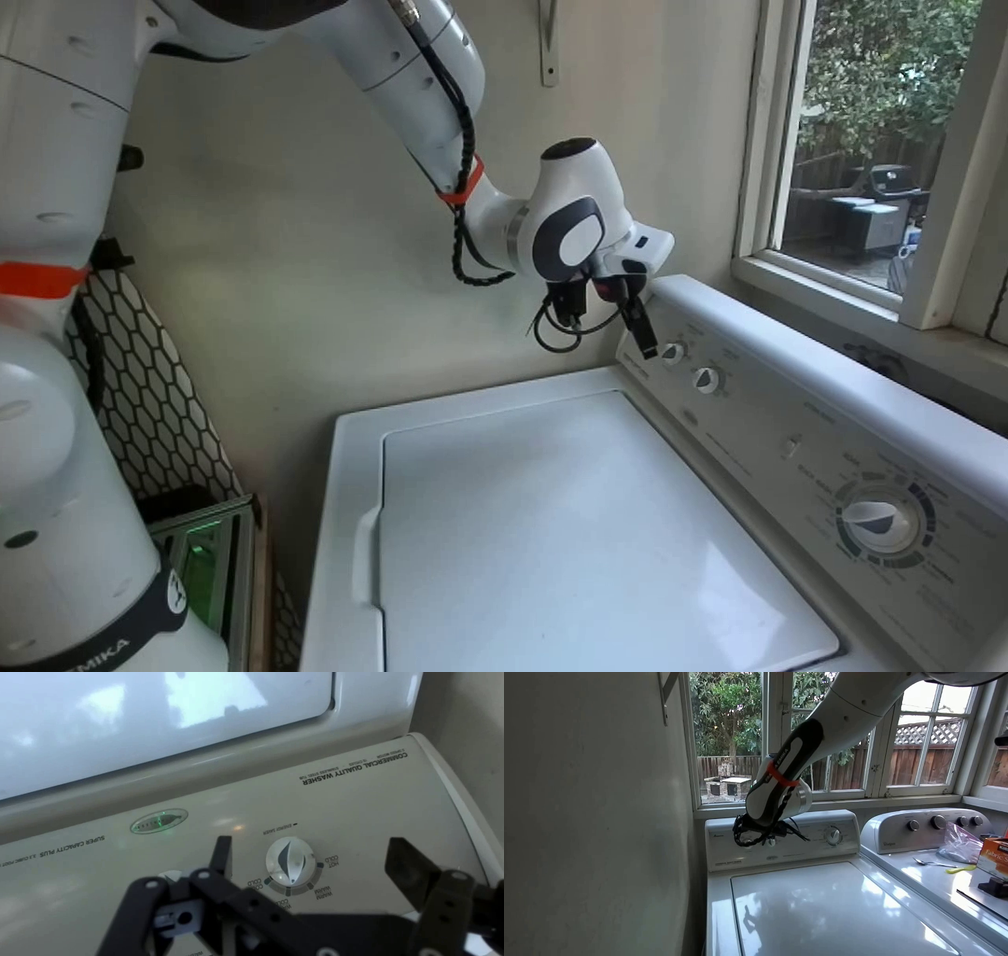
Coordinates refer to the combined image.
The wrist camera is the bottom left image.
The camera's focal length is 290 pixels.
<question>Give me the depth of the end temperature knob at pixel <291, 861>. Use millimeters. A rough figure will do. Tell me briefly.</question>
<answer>209 mm or so.</answer>
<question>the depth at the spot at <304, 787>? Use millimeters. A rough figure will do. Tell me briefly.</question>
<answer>Roughly 255 mm.</answer>
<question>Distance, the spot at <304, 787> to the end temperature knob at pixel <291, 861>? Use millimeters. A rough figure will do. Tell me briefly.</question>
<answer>Around 77 mm.</answer>
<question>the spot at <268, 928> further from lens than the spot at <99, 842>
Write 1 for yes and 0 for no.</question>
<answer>0</answer>
